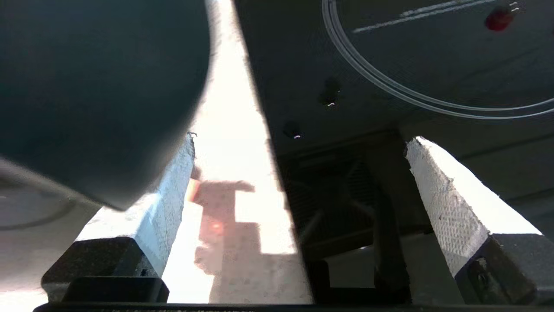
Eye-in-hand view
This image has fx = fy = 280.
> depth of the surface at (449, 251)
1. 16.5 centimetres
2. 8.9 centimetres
2
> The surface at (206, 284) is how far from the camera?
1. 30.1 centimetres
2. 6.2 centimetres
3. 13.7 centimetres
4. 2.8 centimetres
3
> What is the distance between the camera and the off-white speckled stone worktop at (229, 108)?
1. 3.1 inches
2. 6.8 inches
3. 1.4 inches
2
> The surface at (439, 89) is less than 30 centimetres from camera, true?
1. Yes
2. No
1
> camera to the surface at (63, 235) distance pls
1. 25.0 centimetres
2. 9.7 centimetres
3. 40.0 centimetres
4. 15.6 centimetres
4
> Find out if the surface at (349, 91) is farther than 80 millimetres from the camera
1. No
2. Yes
2
